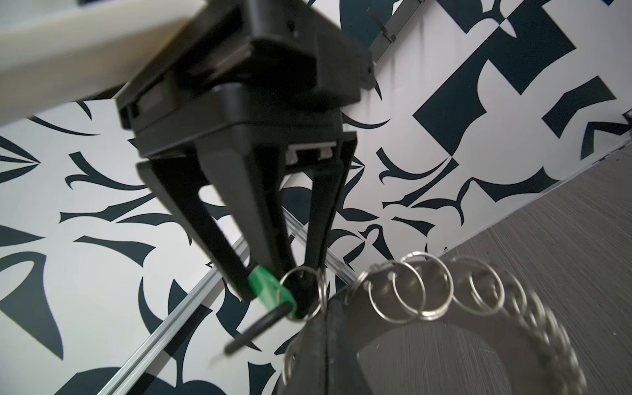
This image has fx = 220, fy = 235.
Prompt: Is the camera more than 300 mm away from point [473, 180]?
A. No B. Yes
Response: B

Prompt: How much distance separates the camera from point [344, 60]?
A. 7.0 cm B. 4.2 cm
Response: A

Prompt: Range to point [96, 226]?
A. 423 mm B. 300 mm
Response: A

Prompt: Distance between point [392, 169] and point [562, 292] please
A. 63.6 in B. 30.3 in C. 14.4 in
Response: C

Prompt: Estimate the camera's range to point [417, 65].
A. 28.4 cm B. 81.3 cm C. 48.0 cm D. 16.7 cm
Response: C

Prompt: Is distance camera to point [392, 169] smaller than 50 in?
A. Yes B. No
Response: A

